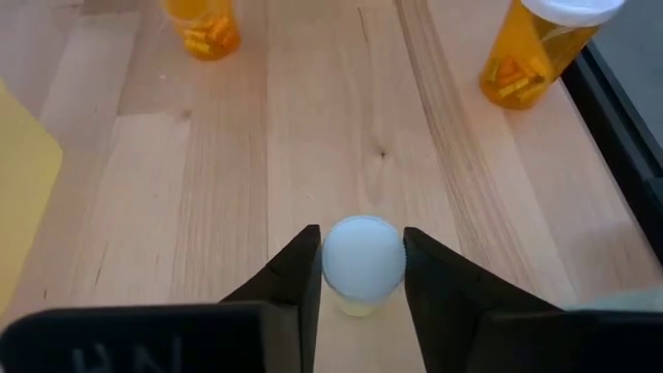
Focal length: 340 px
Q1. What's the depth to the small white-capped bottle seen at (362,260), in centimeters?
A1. 9.8 centimeters

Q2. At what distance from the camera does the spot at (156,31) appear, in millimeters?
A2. 240 millimeters

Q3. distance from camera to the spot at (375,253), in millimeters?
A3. 98 millimeters

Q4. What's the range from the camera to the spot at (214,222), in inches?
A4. 6.8 inches

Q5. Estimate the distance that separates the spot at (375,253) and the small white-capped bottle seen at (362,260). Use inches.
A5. 0.2 inches

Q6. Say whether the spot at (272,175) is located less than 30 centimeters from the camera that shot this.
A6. yes

